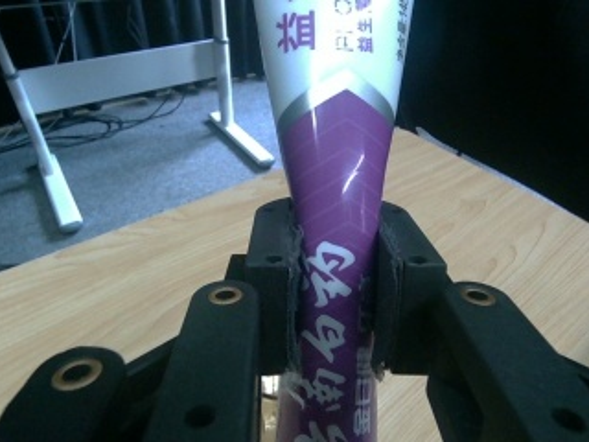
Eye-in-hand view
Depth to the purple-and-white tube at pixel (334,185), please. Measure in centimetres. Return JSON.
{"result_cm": 7.9}
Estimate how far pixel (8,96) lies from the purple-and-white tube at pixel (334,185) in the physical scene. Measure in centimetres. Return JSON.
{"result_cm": 216.0}
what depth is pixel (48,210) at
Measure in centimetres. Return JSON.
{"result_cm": 137.8}
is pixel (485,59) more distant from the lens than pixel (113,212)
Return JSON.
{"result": false}
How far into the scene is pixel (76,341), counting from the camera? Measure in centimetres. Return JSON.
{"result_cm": 30.4}
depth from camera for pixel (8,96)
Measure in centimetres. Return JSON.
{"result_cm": 173.8}
